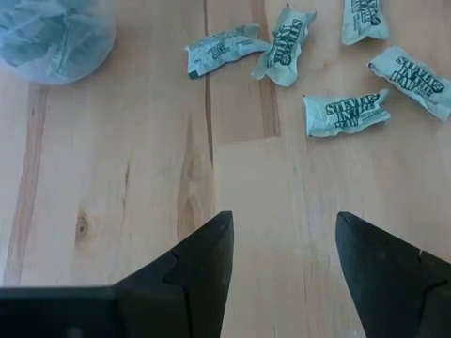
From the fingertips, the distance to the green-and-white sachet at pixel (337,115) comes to 9.1 cm.
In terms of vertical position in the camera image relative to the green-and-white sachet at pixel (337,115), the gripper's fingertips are further down.
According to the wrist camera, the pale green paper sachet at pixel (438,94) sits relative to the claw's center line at 3.8 cm up.
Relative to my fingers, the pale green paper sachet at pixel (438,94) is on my right.
